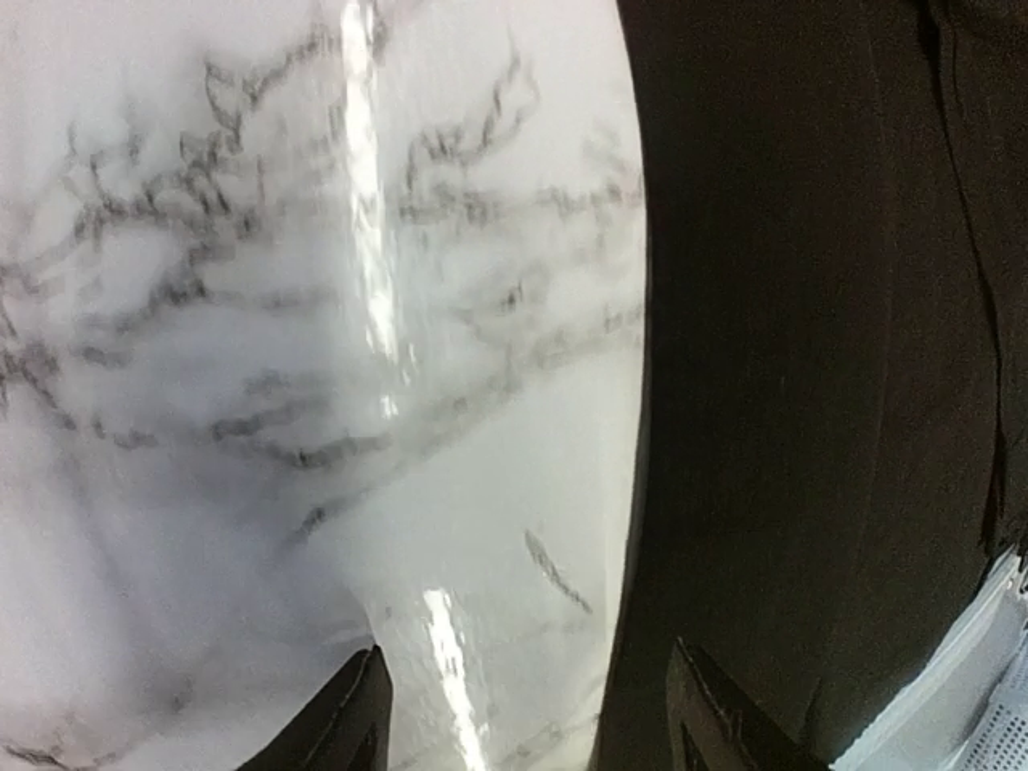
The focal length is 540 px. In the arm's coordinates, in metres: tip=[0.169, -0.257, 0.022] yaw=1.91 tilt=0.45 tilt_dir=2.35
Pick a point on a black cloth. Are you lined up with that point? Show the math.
Black cloth: at (832, 481)
Where the gripper would land: (500, 633)
Offset right in the image: about 0.095 m
Offset up in the image: about 0.017 m
Image right, in the arm's axes = (cos(yaw), sin(yaw)) = (cos(1.91), sin(1.91)) = (-0.333, 0.943)
Image up, in the arm's axes = (-sin(yaw), cos(yaw)) = (-0.943, -0.333)
Move = offset right * image right + offset up * image up = 0.095 * (-0.333, 0.943) + 0.017 * (-0.943, -0.333) = (-0.048, 0.084) m
New position = tip + move = (0.169, -0.257) + (-0.048, 0.084) = (0.121, -0.173) m
Length of the move = sqrt((-0.048)^2 + 0.084^2) = 0.097 m
Lined up (within 0.02 m)? 0.097 >= 0.02, so no
